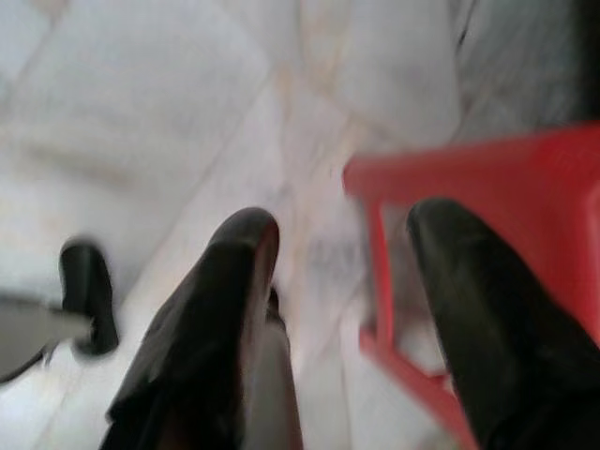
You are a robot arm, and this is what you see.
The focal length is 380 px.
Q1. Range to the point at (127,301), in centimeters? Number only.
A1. 60.2

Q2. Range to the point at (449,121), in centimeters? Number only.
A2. 63.3

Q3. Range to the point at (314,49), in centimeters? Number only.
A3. 61.7

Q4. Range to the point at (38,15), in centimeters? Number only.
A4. 58.6

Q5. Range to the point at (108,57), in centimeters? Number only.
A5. 59.3

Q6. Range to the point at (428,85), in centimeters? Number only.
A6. 63.1

